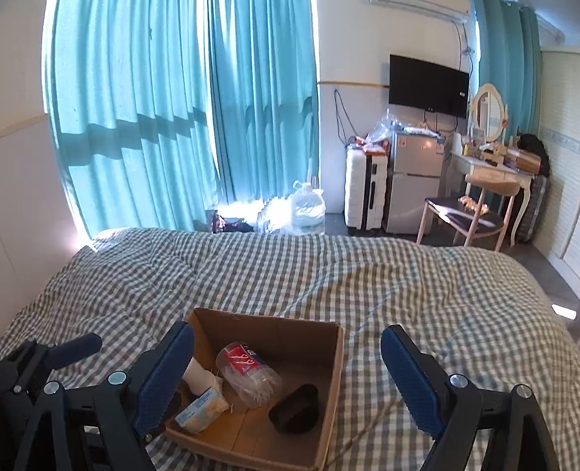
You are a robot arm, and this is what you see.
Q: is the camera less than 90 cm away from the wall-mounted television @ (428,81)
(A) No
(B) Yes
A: (A)
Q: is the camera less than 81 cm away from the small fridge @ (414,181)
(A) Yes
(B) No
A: (B)
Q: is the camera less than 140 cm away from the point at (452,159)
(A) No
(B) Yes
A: (A)
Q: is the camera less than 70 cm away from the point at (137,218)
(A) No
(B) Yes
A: (A)
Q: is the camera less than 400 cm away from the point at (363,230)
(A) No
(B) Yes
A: (B)
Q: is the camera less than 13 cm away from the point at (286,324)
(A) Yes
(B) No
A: (B)
